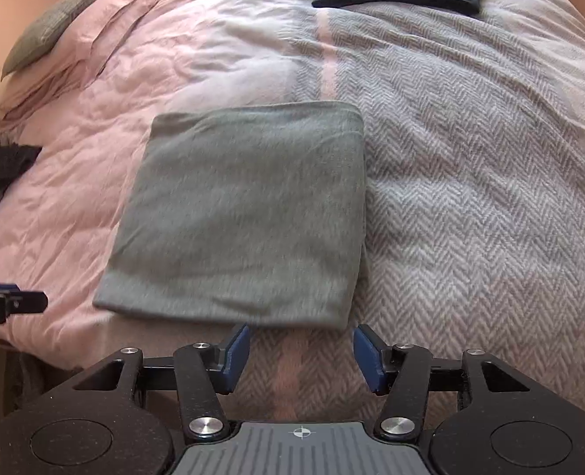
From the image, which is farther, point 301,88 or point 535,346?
point 301,88

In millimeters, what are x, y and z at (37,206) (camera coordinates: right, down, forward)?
(-556, -74, 551)

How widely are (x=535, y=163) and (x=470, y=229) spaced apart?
115mm

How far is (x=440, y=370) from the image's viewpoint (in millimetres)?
82

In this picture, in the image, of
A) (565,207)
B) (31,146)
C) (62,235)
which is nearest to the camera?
(565,207)

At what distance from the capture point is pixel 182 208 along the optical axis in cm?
34.7

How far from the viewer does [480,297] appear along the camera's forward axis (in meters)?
0.219

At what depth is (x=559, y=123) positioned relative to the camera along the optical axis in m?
0.258

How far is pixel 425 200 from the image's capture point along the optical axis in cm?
28.8

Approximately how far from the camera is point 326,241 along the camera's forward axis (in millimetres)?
255

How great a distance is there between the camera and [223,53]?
543mm

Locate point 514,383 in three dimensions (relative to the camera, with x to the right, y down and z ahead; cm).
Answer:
(5.8, 3.8, 6.5)

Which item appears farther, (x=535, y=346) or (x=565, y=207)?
(x=565, y=207)

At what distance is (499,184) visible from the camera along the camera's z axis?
0.859 feet

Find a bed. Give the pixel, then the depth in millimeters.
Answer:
[498, 222], 245 millimeters

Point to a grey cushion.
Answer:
(53,25)

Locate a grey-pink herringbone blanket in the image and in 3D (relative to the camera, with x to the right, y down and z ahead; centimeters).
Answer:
[498,178], at (19.7, -5.8, 26.4)

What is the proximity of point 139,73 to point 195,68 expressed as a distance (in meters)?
0.192

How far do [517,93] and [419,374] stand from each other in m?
0.385

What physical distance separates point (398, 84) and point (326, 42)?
176 millimetres
